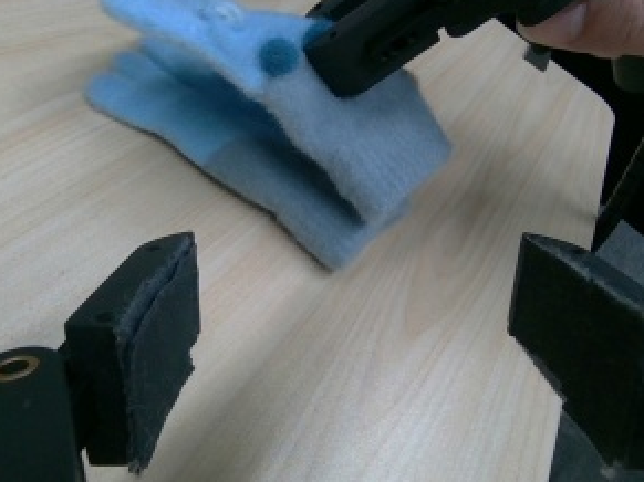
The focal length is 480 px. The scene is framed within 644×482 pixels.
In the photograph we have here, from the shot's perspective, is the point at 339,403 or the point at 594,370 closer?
the point at 594,370

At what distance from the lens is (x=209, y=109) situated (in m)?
0.193

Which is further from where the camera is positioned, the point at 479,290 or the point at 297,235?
the point at 479,290

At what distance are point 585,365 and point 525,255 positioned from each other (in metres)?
0.024

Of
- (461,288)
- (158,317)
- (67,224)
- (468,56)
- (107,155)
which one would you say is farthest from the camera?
(468,56)

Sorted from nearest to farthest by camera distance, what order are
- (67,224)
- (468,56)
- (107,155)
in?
(67,224)
(107,155)
(468,56)

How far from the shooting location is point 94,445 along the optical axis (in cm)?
6.9

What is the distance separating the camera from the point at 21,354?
0.067 meters

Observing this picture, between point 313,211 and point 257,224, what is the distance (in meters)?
0.023

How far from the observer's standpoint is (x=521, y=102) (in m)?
0.347

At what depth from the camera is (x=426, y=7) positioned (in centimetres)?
14.2

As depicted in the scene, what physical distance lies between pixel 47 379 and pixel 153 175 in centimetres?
12.7

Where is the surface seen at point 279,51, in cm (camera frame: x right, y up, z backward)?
(-1.3, 5.9, -14.9)

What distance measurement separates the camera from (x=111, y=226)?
15.9 cm

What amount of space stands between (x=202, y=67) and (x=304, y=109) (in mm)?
69

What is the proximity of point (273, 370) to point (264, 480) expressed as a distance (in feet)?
0.106

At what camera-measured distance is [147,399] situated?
0.074 m

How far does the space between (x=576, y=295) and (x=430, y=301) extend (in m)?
0.116

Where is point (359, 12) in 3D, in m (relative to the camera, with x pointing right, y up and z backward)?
(0.012, 0.070, -0.146)

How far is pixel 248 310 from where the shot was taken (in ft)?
0.531

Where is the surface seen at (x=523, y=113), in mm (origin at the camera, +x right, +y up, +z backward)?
(142, 90, -339)

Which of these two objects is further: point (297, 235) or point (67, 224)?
point (297, 235)

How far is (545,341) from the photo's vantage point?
9.2 cm
